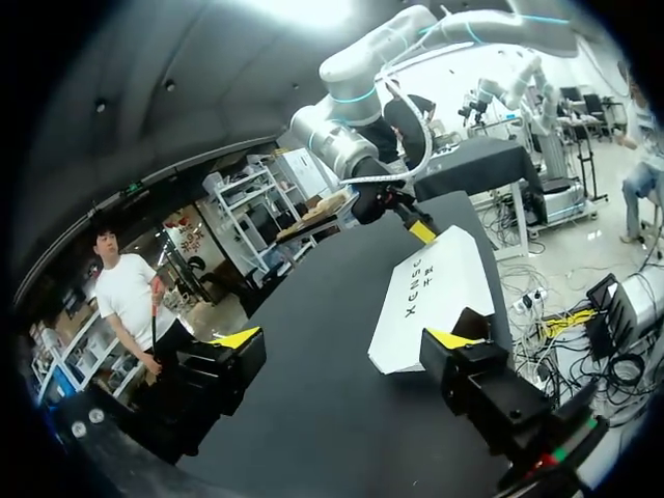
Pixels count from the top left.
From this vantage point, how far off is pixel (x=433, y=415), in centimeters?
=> 17.5 centimeters
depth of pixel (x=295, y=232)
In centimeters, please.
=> 182.2 centimeters
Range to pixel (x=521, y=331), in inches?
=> 31.7 inches
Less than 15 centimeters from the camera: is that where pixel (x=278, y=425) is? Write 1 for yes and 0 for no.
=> 0
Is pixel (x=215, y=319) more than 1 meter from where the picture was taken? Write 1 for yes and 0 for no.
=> 1
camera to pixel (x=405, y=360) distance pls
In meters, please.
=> 0.191 meters
